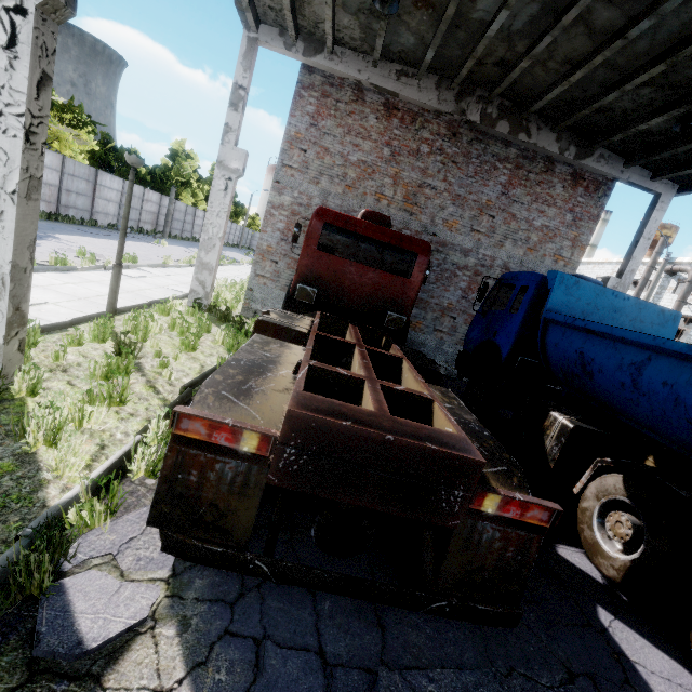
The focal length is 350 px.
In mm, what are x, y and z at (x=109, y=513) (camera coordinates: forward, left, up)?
(2928, 1999, -1414)

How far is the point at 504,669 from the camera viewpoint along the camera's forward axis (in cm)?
276

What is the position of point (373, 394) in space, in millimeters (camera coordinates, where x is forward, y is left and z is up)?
(2998, -239, -417)

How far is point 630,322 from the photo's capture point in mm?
6879

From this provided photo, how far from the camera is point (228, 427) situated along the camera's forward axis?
2.26m

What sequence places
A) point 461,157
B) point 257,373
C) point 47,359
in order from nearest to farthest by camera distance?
point 257,373, point 47,359, point 461,157

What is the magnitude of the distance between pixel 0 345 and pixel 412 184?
1065cm

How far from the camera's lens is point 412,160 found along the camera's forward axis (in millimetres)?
10883

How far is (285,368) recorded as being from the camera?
362 cm

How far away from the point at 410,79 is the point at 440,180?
283 cm

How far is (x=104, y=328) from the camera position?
6.61 meters

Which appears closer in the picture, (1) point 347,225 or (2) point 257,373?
(2) point 257,373

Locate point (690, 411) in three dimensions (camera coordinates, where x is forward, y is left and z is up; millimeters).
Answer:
(4012, -3993, -758)

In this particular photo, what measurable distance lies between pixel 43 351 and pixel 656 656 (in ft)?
27.8

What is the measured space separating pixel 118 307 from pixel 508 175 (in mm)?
11870

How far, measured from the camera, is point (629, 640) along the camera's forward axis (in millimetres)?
3438

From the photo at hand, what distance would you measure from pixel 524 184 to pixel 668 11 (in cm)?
546

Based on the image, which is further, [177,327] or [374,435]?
[177,327]

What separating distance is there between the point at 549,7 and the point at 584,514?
915cm

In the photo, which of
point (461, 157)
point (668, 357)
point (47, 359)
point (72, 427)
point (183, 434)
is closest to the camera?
point (183, 434)

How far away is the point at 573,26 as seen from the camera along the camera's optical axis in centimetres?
699

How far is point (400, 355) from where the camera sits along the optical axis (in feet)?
16.5

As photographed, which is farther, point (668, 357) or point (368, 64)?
point (368, 64)
